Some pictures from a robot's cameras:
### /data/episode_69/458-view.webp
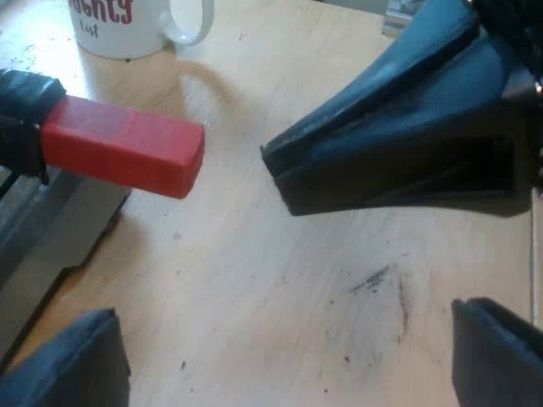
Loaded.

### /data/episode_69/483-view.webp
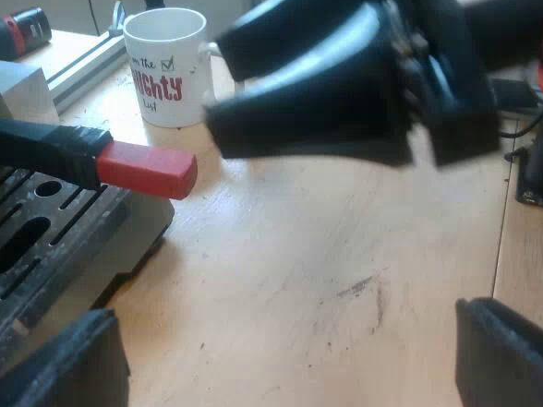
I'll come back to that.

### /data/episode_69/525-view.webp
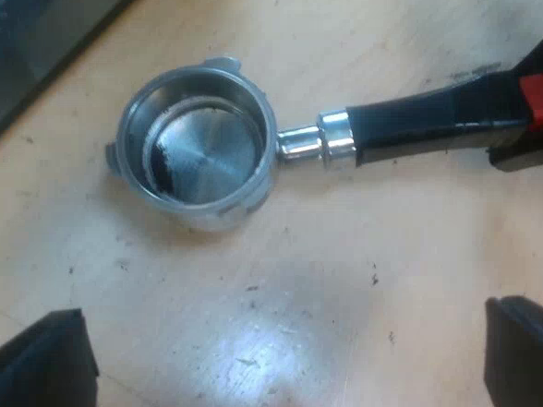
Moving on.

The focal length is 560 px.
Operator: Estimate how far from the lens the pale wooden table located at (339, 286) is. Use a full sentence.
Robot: Looking through the camera, the pale wooden table located at (339, 286) is about 24.8 centimetres away.
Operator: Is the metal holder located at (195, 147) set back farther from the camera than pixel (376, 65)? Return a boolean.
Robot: false
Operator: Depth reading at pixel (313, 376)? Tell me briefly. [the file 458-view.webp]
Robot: The range from the camera to pixel (313, 376) is 28.3 centimetres.
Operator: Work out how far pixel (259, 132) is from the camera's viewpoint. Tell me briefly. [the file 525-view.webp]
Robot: The camera's distance to pixel (259, 132) comes out to 23.3 centimetres.
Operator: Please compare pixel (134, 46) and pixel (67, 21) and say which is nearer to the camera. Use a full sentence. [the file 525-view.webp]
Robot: From the camera's viewpoint, the closer of pixel (134, 46) and pixel (67, 21) is pixel (67, 21).
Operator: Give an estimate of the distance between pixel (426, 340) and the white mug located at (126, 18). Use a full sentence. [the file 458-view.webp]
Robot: The real-world distance between pixel (426, 340) and the white mug located at (126, 18) is approximately 31.6 centimetres.
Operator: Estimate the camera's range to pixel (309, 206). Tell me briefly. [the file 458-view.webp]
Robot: The depth of pixel (309, 206) is 17.6 centimetres.
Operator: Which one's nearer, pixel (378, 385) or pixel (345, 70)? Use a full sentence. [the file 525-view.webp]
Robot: Between pixel (378, 385) and pixel (345, 70), the one more in the foreground is pixel (378, 385).
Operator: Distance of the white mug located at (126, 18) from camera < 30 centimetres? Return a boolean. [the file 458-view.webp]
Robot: false
